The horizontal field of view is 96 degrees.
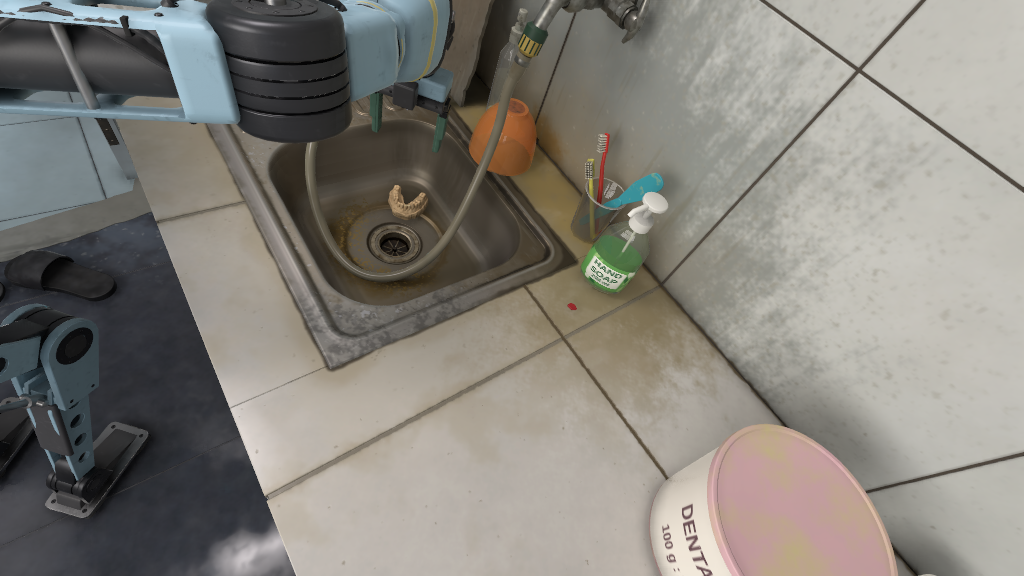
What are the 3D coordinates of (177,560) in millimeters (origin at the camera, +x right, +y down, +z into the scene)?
(-725, 591, 1002)

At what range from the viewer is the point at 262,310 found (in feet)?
1.917

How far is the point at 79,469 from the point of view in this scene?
0.942 m

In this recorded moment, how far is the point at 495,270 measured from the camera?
0.727 metres

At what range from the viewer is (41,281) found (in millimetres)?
1205

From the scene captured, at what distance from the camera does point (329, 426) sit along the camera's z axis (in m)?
0.528

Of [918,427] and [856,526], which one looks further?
[918,427]

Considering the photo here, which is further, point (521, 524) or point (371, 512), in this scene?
point (521, 524)

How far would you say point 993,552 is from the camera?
53.8 centimetres

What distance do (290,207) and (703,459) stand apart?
0.745 meters

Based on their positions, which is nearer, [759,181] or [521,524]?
[521,524]

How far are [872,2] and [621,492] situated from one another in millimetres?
593

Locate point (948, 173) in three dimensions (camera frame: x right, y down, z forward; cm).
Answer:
(43.1, -11.3, 45.7)

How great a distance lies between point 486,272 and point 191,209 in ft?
1.377

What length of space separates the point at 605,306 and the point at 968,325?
0.416 m

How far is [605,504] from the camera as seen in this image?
0.562 metres

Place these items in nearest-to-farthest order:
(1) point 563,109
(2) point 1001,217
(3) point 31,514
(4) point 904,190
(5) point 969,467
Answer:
1. (2) point 1001,217
2. (4) point 904,190
3. (5) point 969,467
4. (1) point 563,109
5. (3) point 31,514

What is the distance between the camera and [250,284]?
600mm

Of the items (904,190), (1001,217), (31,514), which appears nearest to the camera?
(1001,217)

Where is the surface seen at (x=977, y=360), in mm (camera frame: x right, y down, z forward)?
(492, 77, 489)

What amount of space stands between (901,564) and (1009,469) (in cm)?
21.5

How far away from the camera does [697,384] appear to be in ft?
2.298

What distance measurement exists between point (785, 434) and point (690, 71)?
475mm
